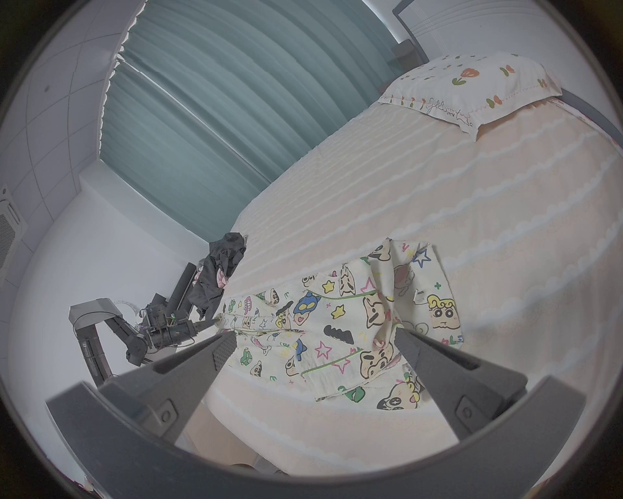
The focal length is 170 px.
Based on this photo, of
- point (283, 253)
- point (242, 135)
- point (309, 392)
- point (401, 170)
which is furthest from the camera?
point (242, 135)

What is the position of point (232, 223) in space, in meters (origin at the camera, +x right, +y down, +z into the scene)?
(-1.078, -0.364, 2.166)

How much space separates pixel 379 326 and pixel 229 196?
2080 mm

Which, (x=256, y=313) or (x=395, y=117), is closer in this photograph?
(x=256, y=313)

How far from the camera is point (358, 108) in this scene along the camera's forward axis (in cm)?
105.7

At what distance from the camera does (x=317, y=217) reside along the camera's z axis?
1.498 ft

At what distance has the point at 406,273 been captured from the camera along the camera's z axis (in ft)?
0.665

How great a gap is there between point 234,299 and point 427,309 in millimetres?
546

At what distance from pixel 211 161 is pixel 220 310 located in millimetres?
1615

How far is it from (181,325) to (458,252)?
0.642 m

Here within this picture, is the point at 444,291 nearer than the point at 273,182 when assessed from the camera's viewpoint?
Yes

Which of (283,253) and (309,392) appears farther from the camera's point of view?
(283,253)

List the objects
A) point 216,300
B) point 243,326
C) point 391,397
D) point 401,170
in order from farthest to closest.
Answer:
1. point 216,300
2. point 243,326
3. point 401,170
4. point 391,397

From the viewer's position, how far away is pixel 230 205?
6.272 ft

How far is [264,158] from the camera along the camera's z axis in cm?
145.8

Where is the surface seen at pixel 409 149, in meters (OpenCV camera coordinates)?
(0.240, -0.245, 0.338)

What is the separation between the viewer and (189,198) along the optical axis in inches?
72.36

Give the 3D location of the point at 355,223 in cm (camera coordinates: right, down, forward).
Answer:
(9.0, -5.4, 33.4)

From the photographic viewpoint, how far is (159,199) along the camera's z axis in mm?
1851

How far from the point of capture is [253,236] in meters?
0.811

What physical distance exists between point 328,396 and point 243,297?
0.388 metres

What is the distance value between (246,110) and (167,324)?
1.585 meters

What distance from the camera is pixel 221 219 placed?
6.927ft
